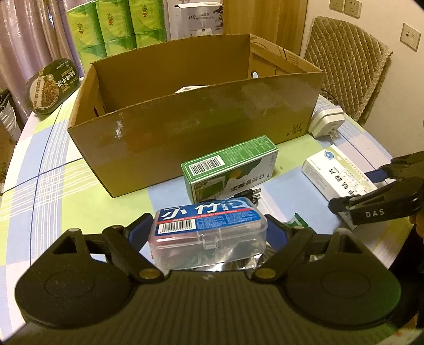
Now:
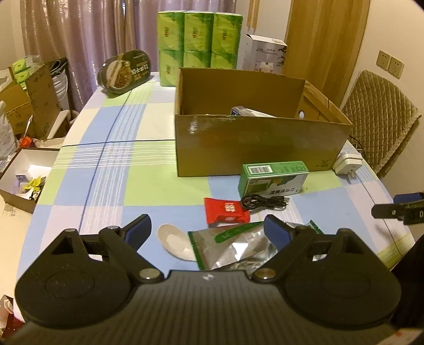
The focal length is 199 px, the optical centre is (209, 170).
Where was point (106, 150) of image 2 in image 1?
[39, 184]
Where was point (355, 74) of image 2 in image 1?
[308, 22]
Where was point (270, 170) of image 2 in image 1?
[221, 162]
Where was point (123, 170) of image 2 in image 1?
[56, 206]
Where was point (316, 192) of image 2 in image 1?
[293, 169]
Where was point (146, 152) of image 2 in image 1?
[76, 175]
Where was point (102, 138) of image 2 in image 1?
[35, 171]
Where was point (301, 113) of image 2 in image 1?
[254, 74]
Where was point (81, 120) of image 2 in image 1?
[17, 156]
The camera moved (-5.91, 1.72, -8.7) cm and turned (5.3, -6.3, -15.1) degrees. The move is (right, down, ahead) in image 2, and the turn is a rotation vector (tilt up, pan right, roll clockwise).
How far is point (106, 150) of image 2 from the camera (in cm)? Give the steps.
Match in image 1: (39, 184)
Lens distortion: too large to triangulate
Depth ≈ 37.8 cm
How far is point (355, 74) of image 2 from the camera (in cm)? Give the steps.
Match in image 1: (308, 22)
Lens distortion: too large to triangulate
Depth ≈ 80.9 cm
